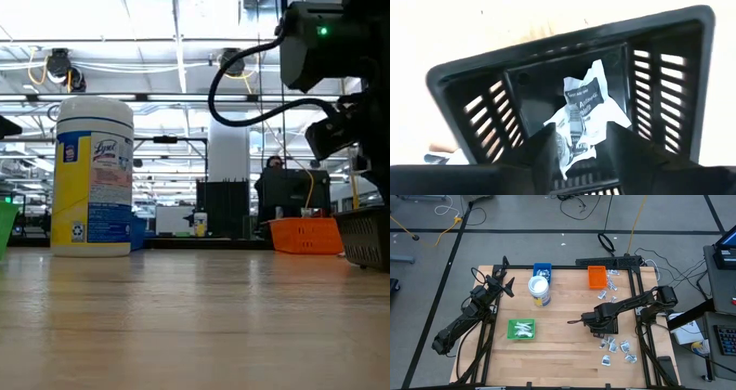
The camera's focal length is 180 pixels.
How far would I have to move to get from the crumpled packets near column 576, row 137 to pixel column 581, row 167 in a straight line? 4.2 cm
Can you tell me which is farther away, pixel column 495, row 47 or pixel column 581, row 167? Pixel column 581, row 167
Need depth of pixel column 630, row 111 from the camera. 13.8 cm
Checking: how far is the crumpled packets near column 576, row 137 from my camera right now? 13.2 cm
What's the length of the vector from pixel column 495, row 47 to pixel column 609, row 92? 8.7 cm
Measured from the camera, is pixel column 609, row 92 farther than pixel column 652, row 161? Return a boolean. True
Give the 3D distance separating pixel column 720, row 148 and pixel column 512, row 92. 19.4 cm
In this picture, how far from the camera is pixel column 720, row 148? 16.3 cm
